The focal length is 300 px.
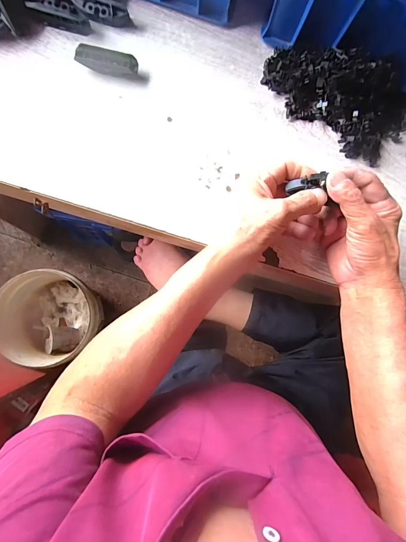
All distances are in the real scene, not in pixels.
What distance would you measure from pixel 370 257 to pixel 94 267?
0.986 metres

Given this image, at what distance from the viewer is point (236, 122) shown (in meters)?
0.393

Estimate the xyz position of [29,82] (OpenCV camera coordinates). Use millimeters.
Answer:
(-205, -222, 370)

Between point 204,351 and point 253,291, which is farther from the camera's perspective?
point 253,291

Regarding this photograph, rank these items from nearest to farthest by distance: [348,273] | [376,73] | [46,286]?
[348,273] → [376,73] → [46,286]

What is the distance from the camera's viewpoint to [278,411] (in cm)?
34.9

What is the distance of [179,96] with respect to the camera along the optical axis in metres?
0.391

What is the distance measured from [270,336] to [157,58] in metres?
0.459

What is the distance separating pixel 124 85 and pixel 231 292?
355mm

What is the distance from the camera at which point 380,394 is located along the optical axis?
294 millimetres

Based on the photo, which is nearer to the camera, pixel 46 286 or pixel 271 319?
pixel 271 319

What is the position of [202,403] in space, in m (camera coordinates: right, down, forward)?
(0.000, 0.157, 0.353)

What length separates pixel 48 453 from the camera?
0.795 ft

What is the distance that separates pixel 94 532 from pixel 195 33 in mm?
522

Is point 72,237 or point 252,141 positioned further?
point 72,237

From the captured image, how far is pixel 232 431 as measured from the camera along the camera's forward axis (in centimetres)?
30.9

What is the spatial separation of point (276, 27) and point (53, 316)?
0.951 metres

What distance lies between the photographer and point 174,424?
0.330 metres

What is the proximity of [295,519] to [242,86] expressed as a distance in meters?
0.459

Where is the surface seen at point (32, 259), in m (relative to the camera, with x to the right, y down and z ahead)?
(-0.601, -0.040, 1.086)

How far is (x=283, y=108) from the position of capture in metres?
0.400

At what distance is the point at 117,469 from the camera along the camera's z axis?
26.3 centimetres

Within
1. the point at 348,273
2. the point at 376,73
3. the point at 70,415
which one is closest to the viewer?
the point at 70,415
